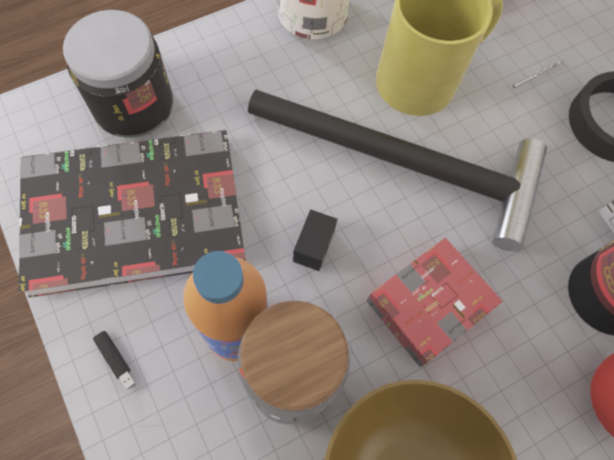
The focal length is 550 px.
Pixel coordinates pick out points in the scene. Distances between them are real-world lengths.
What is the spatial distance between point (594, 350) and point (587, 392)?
0.122 feet

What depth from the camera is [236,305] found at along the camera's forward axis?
34.9 centimetres

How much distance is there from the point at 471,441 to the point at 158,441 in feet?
0.815

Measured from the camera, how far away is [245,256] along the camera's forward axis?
506 mm

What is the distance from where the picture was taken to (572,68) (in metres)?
0.601

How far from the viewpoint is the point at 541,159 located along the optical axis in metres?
0.530

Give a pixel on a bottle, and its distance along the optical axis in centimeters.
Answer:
(224, 300), 33.3 centimeters

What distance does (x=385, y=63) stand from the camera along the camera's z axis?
54.1cm

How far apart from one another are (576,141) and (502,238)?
0.154 metres

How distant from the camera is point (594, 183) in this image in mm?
550

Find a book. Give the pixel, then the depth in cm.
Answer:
(125, 212), 49.5 cm

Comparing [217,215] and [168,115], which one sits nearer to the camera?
[217,215]

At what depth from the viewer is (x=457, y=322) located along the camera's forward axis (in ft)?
1.519

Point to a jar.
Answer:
(119, 73)

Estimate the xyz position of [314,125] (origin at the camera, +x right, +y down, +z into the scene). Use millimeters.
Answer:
(7, -101, 535)

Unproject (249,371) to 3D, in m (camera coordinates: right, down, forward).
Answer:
(-0.034, 0.085, 0.327)

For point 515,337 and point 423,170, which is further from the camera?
point 423,170

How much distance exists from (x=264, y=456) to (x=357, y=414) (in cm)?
8.6

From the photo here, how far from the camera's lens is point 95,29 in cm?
47.7

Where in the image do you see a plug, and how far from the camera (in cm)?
[113, 359], 45.6 cm

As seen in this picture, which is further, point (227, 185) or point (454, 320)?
point (227, 185)
